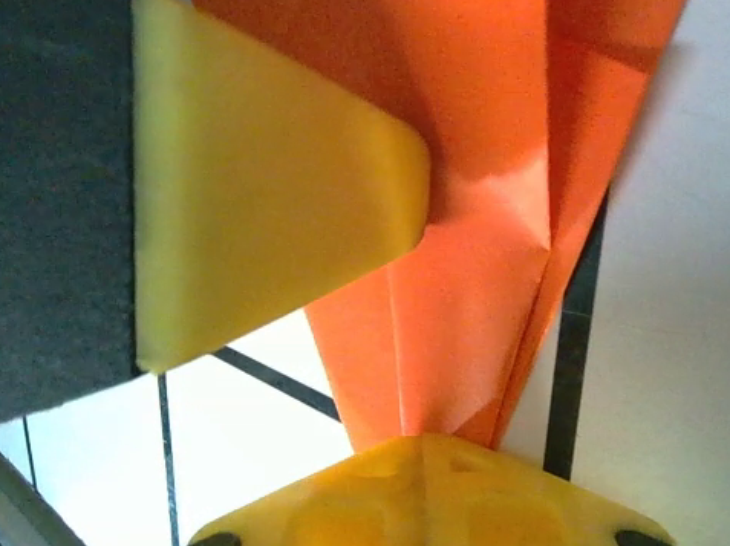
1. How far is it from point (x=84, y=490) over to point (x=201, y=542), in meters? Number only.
0.146
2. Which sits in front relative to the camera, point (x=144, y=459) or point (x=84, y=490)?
point (x=144, y=459)
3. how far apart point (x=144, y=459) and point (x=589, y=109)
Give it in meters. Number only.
0.138
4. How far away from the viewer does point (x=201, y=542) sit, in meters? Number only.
0.066
